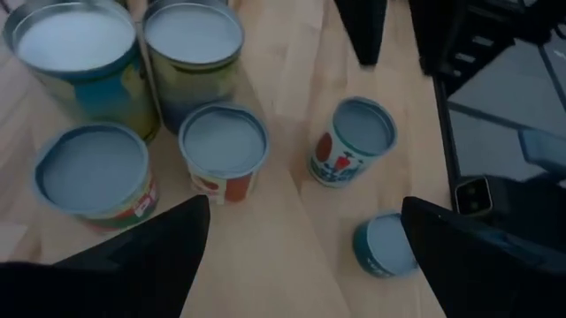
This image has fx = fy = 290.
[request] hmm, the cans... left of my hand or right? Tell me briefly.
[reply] That's left.
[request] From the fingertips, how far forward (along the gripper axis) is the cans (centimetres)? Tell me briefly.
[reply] I'd say 10.2 cm.
